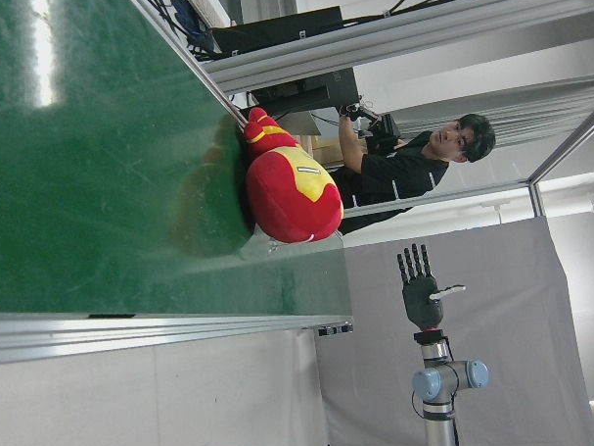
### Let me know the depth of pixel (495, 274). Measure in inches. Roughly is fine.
66

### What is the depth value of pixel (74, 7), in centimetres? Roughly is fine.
28

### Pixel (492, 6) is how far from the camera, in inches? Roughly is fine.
25

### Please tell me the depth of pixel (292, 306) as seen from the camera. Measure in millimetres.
720

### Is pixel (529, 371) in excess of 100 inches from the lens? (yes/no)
no

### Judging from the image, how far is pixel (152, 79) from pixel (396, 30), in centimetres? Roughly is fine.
42

